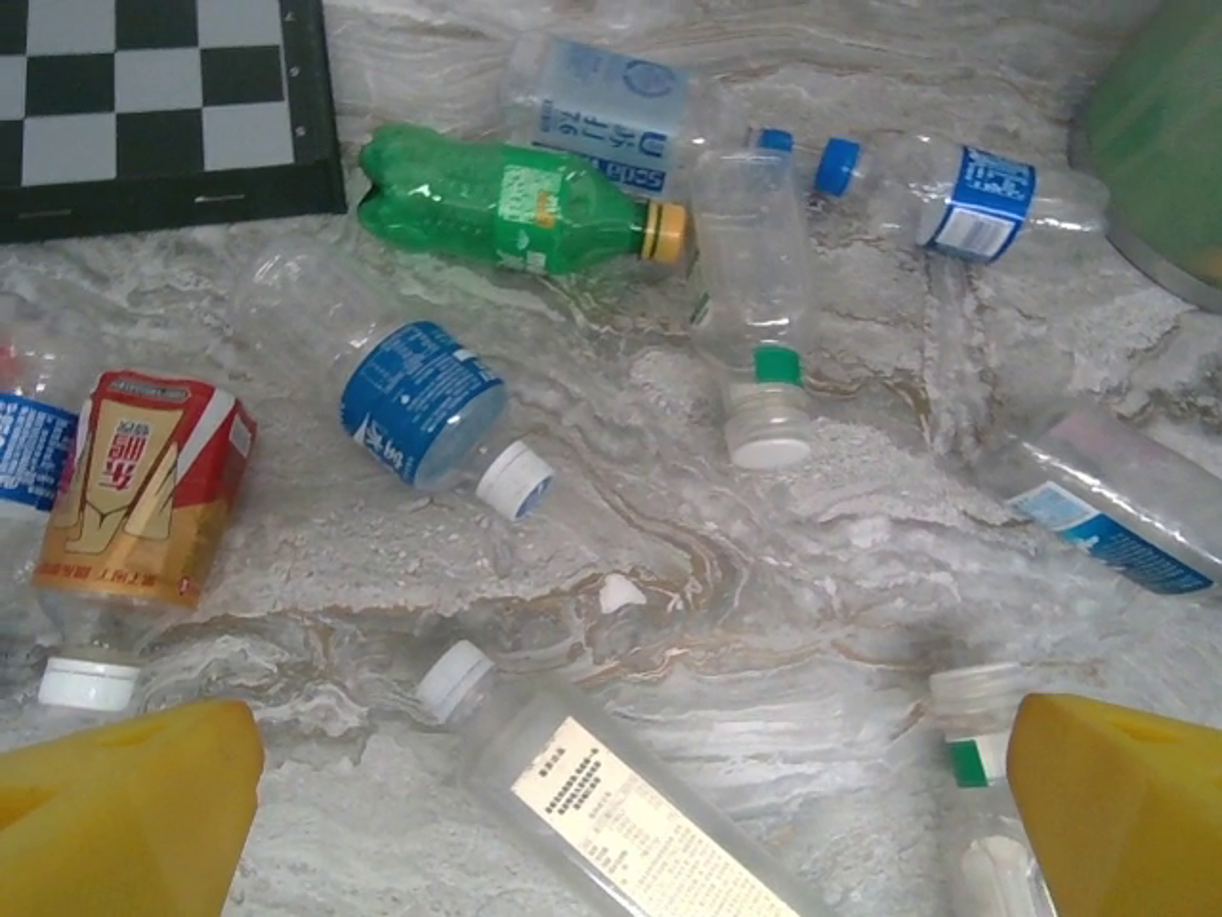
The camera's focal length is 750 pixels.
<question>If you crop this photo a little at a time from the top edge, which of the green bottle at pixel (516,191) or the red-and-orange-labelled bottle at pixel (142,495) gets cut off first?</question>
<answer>the green bottle</answer>
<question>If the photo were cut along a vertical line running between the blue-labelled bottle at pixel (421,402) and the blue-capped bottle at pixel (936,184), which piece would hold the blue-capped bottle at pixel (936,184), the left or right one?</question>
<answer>right</answer>
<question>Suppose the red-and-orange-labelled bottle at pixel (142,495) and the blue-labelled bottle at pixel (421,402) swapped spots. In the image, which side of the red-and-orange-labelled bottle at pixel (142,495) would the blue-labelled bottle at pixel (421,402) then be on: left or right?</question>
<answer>left</answer>
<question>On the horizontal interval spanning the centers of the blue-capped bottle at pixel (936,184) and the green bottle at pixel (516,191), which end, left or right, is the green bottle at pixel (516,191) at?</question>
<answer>left</answer>
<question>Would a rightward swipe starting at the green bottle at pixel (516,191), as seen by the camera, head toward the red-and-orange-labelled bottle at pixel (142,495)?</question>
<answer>no</answer>
